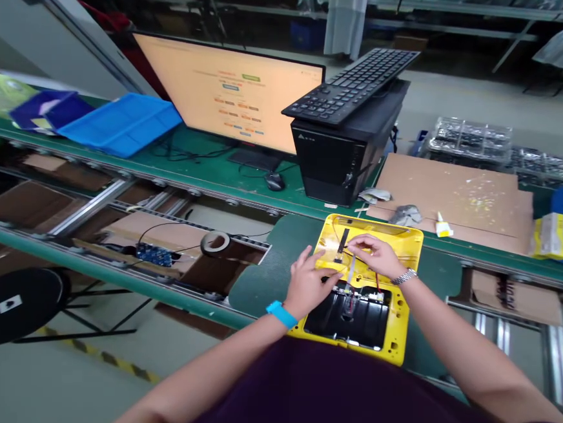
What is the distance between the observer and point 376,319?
1.252 feet

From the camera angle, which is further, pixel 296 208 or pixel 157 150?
pixel 157 150

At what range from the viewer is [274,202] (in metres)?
0.744

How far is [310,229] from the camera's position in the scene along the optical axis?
0.664m

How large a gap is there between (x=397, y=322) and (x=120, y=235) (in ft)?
4.361

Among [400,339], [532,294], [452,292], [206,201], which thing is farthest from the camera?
[206,201]

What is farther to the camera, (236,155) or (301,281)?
(236,155)

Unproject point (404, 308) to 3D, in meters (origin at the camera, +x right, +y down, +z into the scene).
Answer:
(0.255, 0.271, 0.371)

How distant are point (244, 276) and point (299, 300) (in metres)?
0.286

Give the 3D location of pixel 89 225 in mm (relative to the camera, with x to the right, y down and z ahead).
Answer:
(-1015, 105, 1359)

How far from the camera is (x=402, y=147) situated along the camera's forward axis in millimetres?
1669

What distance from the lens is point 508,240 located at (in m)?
0.495

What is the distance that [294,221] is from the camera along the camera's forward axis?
0.697 m

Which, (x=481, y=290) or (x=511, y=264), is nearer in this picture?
(x=511, y=264)

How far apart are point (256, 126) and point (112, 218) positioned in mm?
1233

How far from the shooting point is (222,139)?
940 mm

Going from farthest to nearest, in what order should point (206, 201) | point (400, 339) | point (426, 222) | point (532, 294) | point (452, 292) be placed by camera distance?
point (206, 201)
point (532, 294)
point (426, 222)
point (452, 292)
point (400, 339)

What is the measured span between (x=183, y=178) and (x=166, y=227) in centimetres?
49.5

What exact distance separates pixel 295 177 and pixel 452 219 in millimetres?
587

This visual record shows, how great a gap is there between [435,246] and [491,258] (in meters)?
0.179

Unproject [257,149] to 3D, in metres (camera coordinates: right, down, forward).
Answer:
(-0.092, -0.339, 0.892)

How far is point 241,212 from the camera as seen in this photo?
1.783 metres

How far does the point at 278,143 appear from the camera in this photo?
2.293 ft
